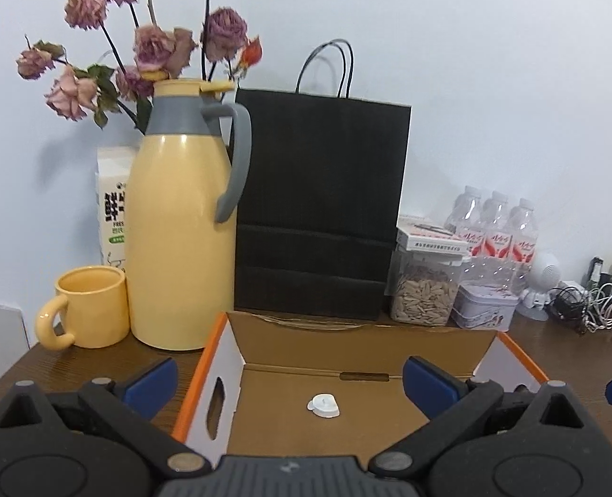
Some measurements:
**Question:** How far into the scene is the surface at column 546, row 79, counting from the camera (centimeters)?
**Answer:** approximately 53.3 centimeters

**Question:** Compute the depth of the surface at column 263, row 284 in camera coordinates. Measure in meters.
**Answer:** approximately 0.522 meters

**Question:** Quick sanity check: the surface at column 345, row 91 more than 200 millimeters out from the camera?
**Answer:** yep

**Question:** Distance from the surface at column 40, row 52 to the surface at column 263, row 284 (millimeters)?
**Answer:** approximately 515 millimeters

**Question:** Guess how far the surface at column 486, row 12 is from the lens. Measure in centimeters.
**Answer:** approximately 50.1 centimeters

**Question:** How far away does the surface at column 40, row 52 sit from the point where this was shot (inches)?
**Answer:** approximately 14.2 inches

